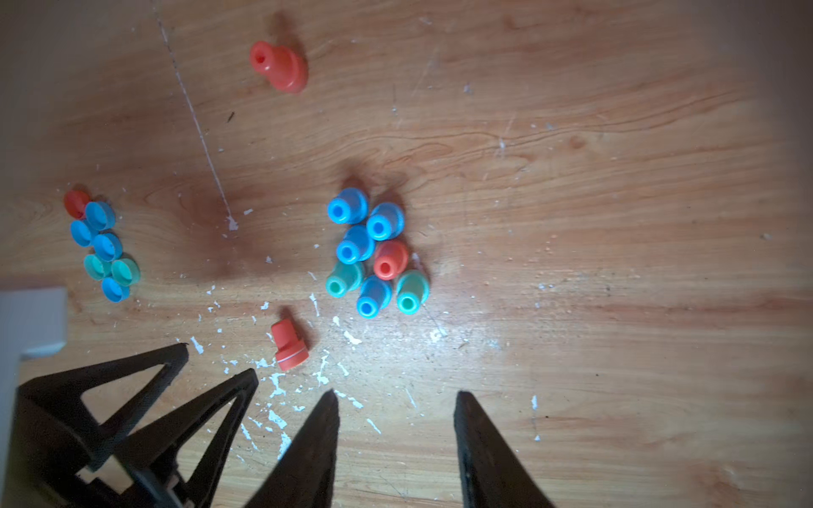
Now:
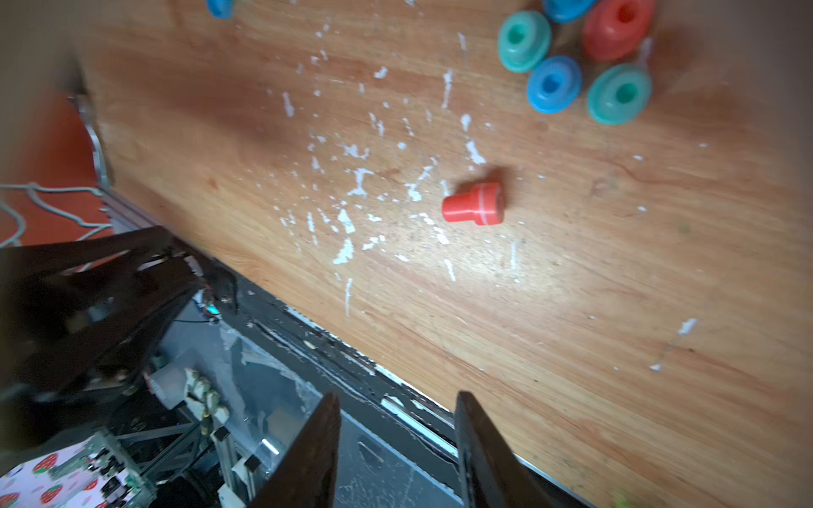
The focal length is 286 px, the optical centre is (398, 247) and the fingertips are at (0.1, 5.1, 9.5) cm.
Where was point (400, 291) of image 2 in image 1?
[344, 460]
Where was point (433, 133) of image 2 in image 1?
[318, 333]
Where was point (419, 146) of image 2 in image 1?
[312, 344]
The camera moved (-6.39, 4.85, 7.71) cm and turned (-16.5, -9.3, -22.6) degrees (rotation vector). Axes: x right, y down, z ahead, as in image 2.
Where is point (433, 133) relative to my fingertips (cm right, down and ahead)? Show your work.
Match in image 1: (318, 333)
Lens distortion: small, but non-square pixels can throw off triangulation
Depth: about 20.6 cm
Right of the camera: about 2.6 cm
Down from the camera: about -7.7 cm
From the fingertips = (right, down, depth) - fingertips = (2.6, -7.7, 20.6) - (0.1, 5.1, 9.5) = (2.5, -12.8, 11.1) cm
Between the fingers? no
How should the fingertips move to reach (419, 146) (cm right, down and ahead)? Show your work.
Match in image 1: (312, 344)
Lens distortion: small, but non-square pixels can throw off triangulation
Depth: about 21.5 cm
Right of the camera: about 1.6 cm
Down from the camera: about -7.1 cm
From the fingertips = (right, down, depth) - fingertips = (1.6, -7.1, 21.5) - (0.1, 5.1, 9.5) = (1.5, -12.2, 12.0) cm
Between the fingers? no
